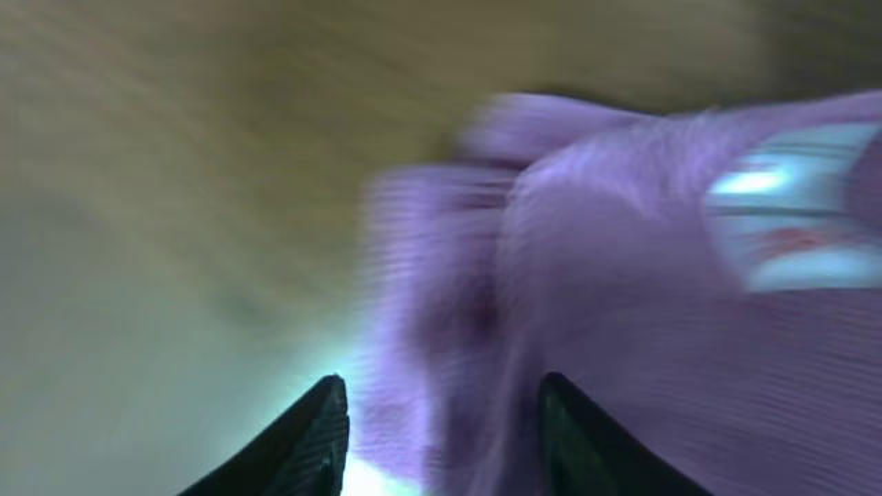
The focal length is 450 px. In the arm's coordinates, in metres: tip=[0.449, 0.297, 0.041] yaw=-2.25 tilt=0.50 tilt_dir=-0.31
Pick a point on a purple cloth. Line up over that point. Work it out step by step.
Purple cloth: pixel (546, 267)
Where the gripper would land: (465, 361)
Gap right in the image ≈ 0.025 m
Gap up in the image ≈ 0.030 m
Image right, in the arm's axes = (cos(yaw), sin(yaw)) = (cos(-2.25), sin(-2.25)) = (-0.628, -0.778)
Image up, in the arm's axes = (-sin(yaw), cos(yaw)) = (0.778, -0.628)
Move = gap right * image right + gap up * image up = 0.025 * (-0.628, -0.778) + 0.030 * (0.778, -0.628) = (0.008, -0.038) m
New position = tip + move = (0.449, 0.297) + (0.008, -0.038) = (0.457, 0.259) m
Length of the move = sqrt(0.008^2 + (-0.038)^2) = 0.039 m
Already lined up (within 0.02 m)? 0.039 >= 0.02, so no
